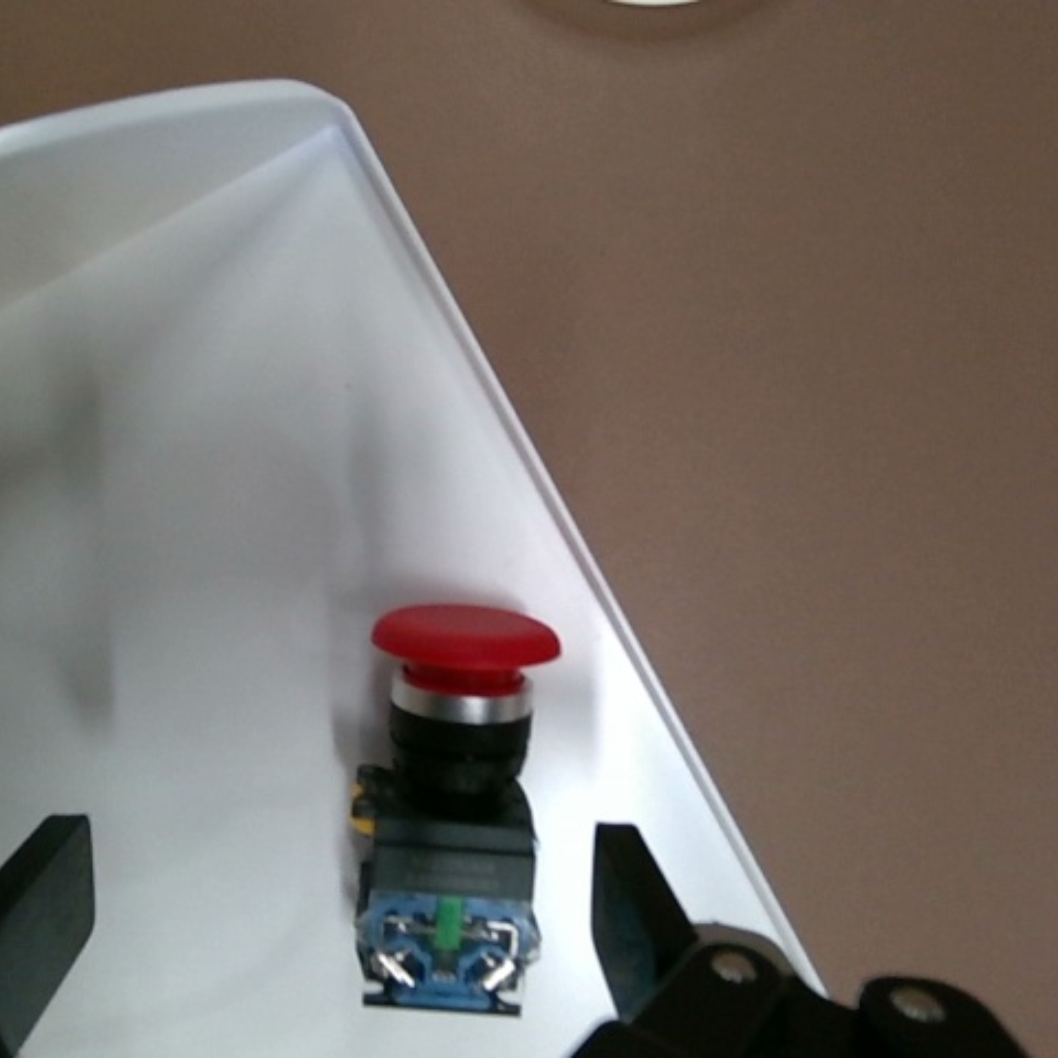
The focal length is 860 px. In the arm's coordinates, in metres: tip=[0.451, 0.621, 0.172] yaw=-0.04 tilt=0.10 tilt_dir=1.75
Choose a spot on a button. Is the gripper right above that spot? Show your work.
Button: at (455, 818)
Spot straight below the gripper: (352, 830)
Offset right in the image ~ 0.020 m
Offset up in the image ~ 0.003 m
Image right, in the arm's axes = (cos(yaw), sin(yaw)) = (cos(-0.04), sin(-0.04)) = (0.999, -0.040)
Image up, in the arm's axes = (-sin(yaw), cos(yaw)) = (0.040, 0.999)
Move = offset right * image right + offset up * image up = 0.020 * (0.999, -0.040) + 0.003 * (0.040, 0.999) = (0.020, 0.002) m
Goal = tip + move = (0.451, 0.621) + (0.020, 0.002) = (0.471, 0.623) m
Distance to move = sqrt(0.020**2 + 0.002**2) = 0.02010 m
Lined up (within 0.02 m)? 0.02010 >= 0.02, so no
